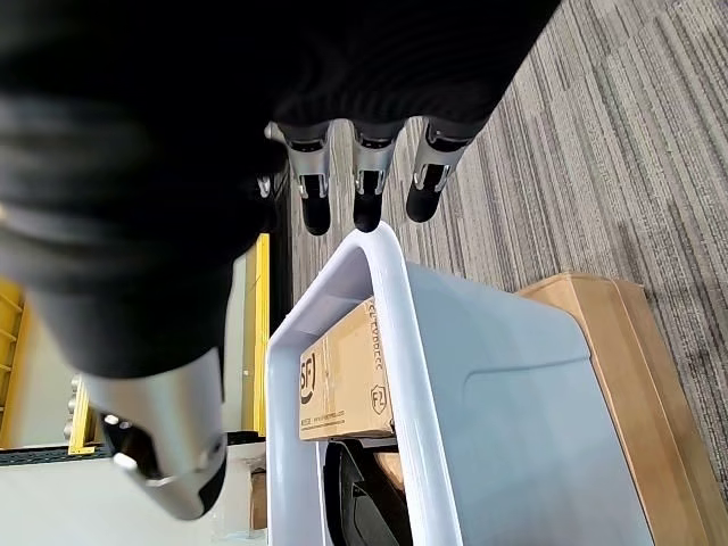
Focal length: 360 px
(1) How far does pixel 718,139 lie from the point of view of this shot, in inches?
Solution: About 16.3 inches.
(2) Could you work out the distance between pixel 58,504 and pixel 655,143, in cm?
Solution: About 188.3 centimeters.
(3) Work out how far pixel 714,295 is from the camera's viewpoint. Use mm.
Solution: About 411 millimeters.
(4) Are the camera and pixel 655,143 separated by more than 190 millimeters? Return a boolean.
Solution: True
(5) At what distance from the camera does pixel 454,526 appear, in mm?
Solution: About 203 millimeters.
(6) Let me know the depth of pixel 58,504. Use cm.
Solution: About 126.1 centimeters.
